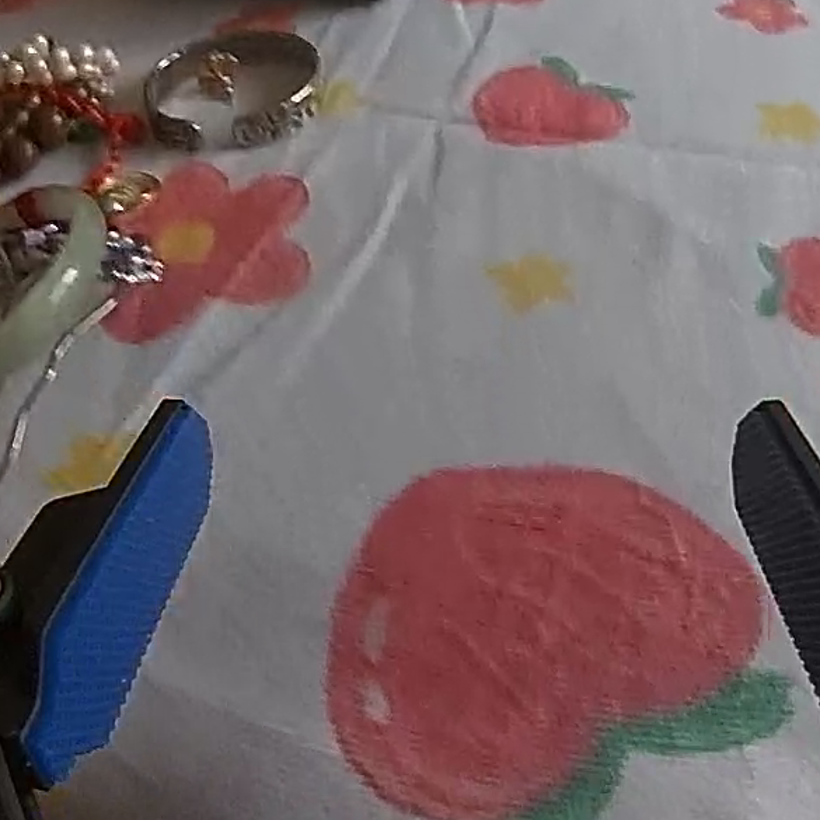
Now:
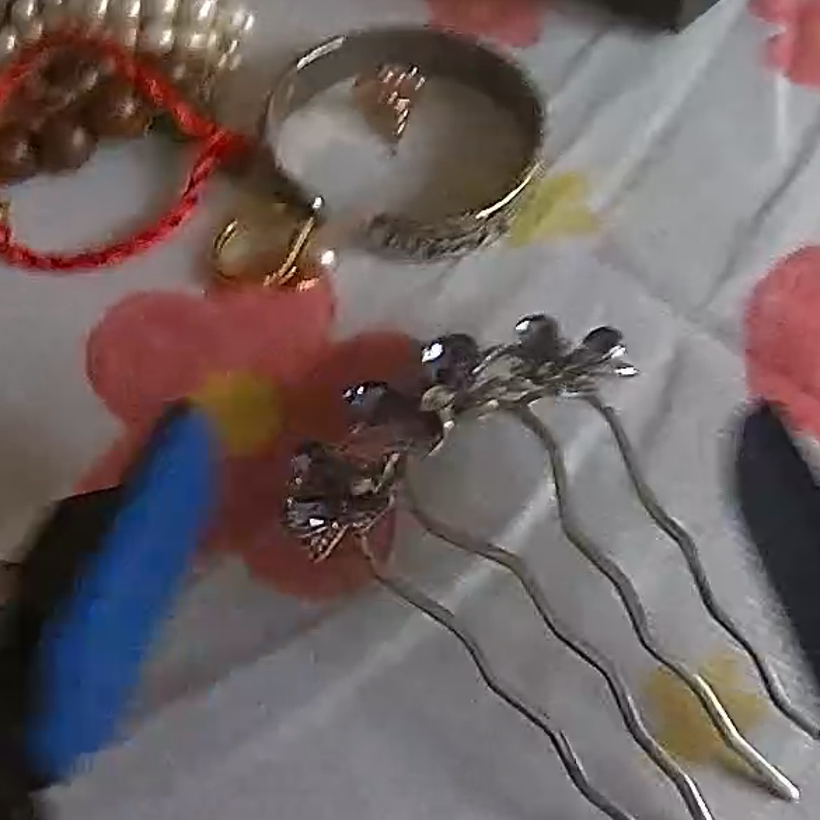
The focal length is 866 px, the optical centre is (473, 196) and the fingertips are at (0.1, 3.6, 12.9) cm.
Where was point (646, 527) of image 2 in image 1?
[452, 214]
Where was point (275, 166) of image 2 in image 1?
[163, 121]
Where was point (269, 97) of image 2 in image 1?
[145, 88]
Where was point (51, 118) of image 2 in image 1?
[7, 139]
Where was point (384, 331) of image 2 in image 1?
[263, 178]
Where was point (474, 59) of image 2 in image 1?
[265, 41]
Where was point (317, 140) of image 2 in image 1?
[181, 109]
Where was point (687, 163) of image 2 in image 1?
[410, 58]
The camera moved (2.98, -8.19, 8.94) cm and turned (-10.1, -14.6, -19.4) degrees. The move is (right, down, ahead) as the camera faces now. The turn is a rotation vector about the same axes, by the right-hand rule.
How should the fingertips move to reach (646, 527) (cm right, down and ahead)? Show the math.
Match in image 1: (452, 214)
Lens distortion: large, but it mostly cancels out here
With the camera's turn undone = (452, 214) rotated by (10.1, 14.6, 19.4) degrees = (695, 91)
Disparity in y = 91 - 527 = -436 px
Pixels from centre = 91 - 196 = -105 px
Depth = (focal length · move down - pixels from centre · move ahead) / disparity = (866 · (-8.19) - (-105) · 8.94) / (-436) = (-7092.54 - (-938.7)) / (-436) = -6153.84 / (-436) = 14.1 cm
Right of the camera ≈ 3.0 cm
Down from the camera ≈ 5.8 cm
From the fingertips = (right, down, depth) - fingertips = (3.0, 5.8, 14.1) - (0.1, 3.6, 12.9) = (2.9, 2.2, 1.2) cm
Would the fingertips close on that exact spot? no
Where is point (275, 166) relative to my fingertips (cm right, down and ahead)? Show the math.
Match in image 1: (163, 121)
Lens distortion: small
With the camera's turn undone = (163, 121) rotated by (10.1, 14.6, 19.4) degrees = (452, -89)
Disparity in y = -89 - 166 = -255 px
Pixels from centre = -89 - 196 = -285 px
Depth = (focal length · move down - pixels from centre · move ahead) / disparity = (866 · (-8.19) - (-285) · 8.94) / (-255) = (-7092.54 - (-2547.9)) / (-255) = -4544.64 / (-255) = 17.8 cm
Right of the camera = (x - centre x) · depth / focal length = (275 - 473) · 17.8 / 866 = -4.1 cm
Down from the camera = (y - centre y) · depth / focal length = (166 - 196) · 17.8 / 866 = -0.6 cm
From the fingertips = (right, down, depth) - fingertips = (-4.1, -0.6, 17.8) - (0.1, 3.6, 12.9) = (-4.2, -4.2, 4.9) cm
Would the fingertips close on that exact spot? no
